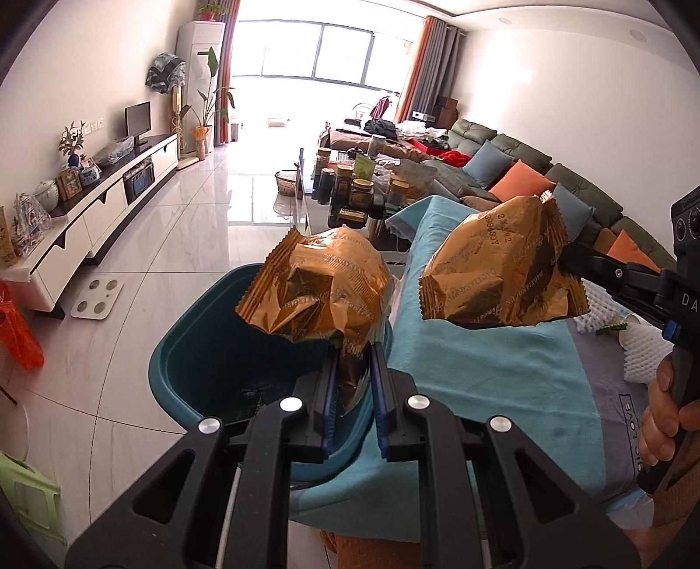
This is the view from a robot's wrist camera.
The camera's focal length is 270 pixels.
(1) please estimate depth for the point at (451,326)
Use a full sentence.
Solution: The photo places the point at (451,326) at a depth of 0.21 m.
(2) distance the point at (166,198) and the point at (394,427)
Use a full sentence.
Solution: The point at (394,427) lies at a distance from the point at (166,198) of about 2.33 m.
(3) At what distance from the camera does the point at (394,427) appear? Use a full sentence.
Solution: From the lens, the point at (394,427) is about 0.07 m away.
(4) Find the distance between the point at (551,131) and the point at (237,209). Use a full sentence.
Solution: A straight line from the point at (551,131) to the point at (237,209) would be 2.70 m long.
